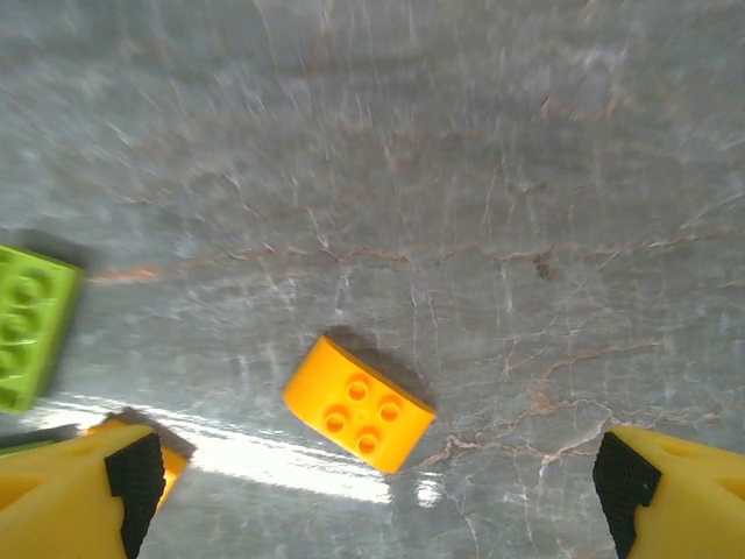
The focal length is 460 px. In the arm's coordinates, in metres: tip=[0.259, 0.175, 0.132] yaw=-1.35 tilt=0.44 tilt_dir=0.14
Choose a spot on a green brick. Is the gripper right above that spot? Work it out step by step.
Green brick: at (37, 284)
Where the gripper would land: (368, 350)
Gap right in the image ≈ -0.136 m
Gap up in the image ≈ 0.030 m
Image right, in the arm's axes = (cos(yaw), sin(yaw)) = (cos(-1.35), sin(-1.35)) = (0.219, -0.976)
Image up, in the arm's axes = (-sin(yaw), cos(yaw)) = (0.976, 0.219)
Move = gap right × image right + gap up × image up = -0.136 × (0.219, -0.976) + 0.030 × (0.976, 0.219) = (-0.001, 0.139) m
Goal = tip + move = (0.259, 0.175) + (-0.001, 0.139) = (0.258, 0.314) m
Length of the move = √((-0.001)² + 0.139²) = 0.139 m
Lined up (within 0.02 m)? 0.139 ≥ 0.02, so no
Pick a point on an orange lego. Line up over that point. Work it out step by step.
Orange lego: at (334, 393)
Where the gripper would land: (368, 350)
Gap right in the image ≈ -0.013 m
Gap up in the image ≈ -0.014 m
Image right, in the arm's axes = (cos(yaw), sin(yaw)) = (cos(-1.35), sin(-1.35)) = (0.219, -0.976)
Image up, in the arm's axes = (-sin(yaw), cos(yaw)) = (0.976, 0.219)
Move = gap right × image right + gap up × image up = -0.013 × (0.219, -0.976) + (-0.014) × (0.976, 0.219) = (-0.017, 0.010) m
Goal = tip + move = (0.259, 0.175) + (-0.017, 0.010) = (0.242, 0.185) m
Length of the move = √((-0.017)² + 0.010²) = 0.01972 m
Lined up before moving (within 0.02 m)? 0.01972 < 0.02, so yes
